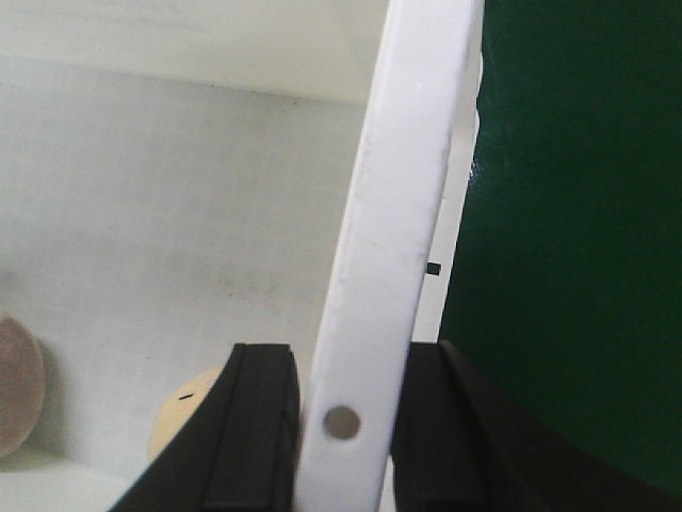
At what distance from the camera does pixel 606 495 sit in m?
0.065

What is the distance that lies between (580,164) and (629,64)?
7.5 cm

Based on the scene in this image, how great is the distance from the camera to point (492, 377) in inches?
13.18

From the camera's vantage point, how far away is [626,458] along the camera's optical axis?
1.039 ft

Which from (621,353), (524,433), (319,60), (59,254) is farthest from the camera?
(59,254)

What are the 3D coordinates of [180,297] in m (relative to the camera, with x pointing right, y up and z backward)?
(-0.107, -0.039, -0.355)

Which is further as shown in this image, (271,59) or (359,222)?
(271,59)

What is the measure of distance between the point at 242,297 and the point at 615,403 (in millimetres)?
240

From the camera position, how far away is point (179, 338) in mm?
350

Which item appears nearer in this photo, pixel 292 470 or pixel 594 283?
pixel 292 470

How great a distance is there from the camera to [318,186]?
0.343m

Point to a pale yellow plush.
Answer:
(187, 410)

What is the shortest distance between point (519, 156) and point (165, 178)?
0.792 feet

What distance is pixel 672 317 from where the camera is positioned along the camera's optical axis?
322 mm

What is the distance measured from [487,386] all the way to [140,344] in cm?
31.0

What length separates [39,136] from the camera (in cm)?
38.9

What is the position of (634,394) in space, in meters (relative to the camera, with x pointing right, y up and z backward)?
(0.178, -0.094, -0.321)

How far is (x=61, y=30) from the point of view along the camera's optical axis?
1.079ft
